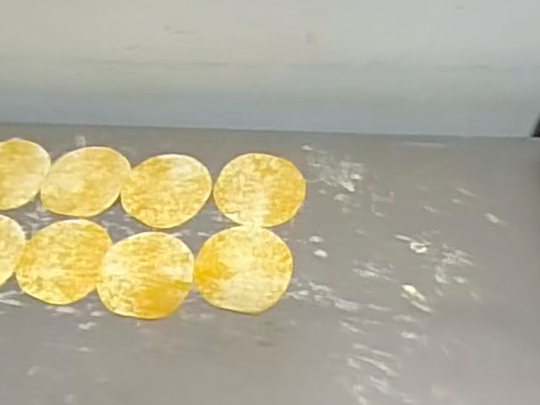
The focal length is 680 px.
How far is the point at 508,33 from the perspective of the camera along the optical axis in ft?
2.07

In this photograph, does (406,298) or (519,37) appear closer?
(406,298)

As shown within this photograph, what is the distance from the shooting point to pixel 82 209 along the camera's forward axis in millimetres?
624

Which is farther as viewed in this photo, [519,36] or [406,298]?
[519,36]

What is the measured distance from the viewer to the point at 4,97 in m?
0.69

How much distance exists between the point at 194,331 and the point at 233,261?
0.07 m

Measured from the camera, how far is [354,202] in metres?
0.63

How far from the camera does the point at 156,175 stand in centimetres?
65.0

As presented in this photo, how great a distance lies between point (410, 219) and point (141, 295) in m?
0.25

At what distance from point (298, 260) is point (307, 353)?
8.7 centimetres

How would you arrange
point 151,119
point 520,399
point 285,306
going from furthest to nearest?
point 151,119
point 285,306
point 520,399

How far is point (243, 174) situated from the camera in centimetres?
64.8

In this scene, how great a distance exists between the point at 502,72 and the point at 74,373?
463 mm

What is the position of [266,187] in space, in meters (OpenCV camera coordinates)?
(-0.003, -0.014, 0.638)

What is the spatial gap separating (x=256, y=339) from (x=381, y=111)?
0.884 ft

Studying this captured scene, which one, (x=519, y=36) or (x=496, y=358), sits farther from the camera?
(x=519, y=36)

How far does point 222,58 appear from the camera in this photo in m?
0.68

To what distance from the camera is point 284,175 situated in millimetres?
648

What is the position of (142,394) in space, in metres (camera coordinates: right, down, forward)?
(-0.097, 0.147, 0.516)

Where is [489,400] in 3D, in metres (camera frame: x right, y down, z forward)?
(0.160, 0.144, 0.508)

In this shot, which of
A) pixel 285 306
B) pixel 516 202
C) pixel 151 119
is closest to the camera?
pixel 285 306

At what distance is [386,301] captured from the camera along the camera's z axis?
22.12 inches

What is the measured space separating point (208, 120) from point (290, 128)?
0.277ft
